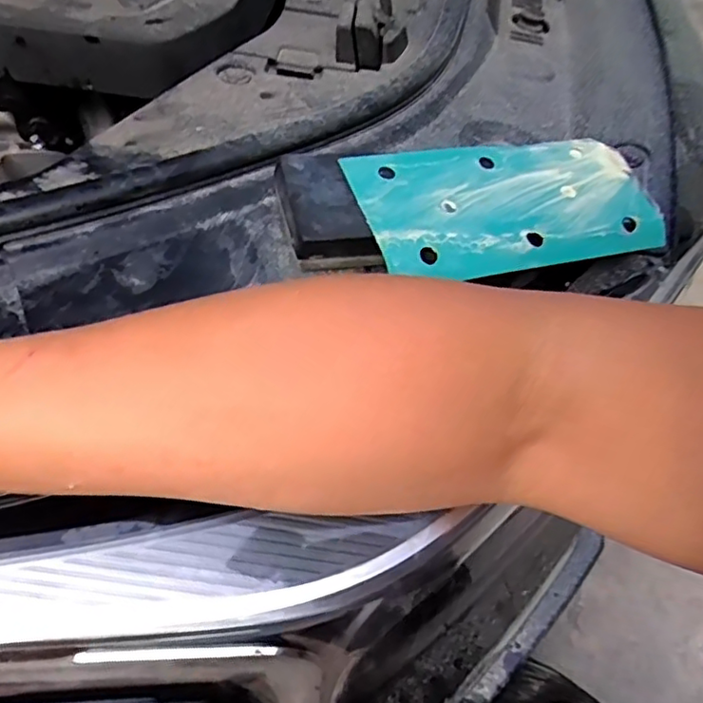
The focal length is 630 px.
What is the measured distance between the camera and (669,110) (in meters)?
0.46

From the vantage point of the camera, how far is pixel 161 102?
0.40 m

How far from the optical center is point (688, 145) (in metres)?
0.44

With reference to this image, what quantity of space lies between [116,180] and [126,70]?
6.68 inches

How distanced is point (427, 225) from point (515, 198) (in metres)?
0.07

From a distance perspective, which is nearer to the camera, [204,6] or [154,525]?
[154,525]

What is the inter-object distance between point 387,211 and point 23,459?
0.692 feet

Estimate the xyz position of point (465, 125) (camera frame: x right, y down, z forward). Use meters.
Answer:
(0.081, -0.161, 0.448)

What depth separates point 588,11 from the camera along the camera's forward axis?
0.57 m

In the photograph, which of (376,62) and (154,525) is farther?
(376,62)

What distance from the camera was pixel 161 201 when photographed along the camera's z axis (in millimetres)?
342

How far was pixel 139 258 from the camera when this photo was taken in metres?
0.33

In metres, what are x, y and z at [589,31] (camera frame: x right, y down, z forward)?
(0.208, -0.279, 0.551)

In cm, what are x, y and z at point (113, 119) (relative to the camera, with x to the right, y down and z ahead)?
(-22.0, -21.4, 58.2)

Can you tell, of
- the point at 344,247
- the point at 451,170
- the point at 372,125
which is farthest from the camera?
the point at 372,125

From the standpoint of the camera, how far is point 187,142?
1.233ft

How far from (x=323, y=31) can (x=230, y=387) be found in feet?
1.29

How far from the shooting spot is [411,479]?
0.749ft

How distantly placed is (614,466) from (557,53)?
0.44 m

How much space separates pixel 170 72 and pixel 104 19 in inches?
2.11

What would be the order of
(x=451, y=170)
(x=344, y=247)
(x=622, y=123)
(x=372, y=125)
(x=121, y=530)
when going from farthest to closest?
(x=622, y=123)
(x=372, y=125)
(x=451, y=170)
(x=344, y=247)
(x=121, y=530)

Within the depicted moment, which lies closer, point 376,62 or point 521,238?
point 521,238

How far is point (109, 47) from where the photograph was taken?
0.44 metres
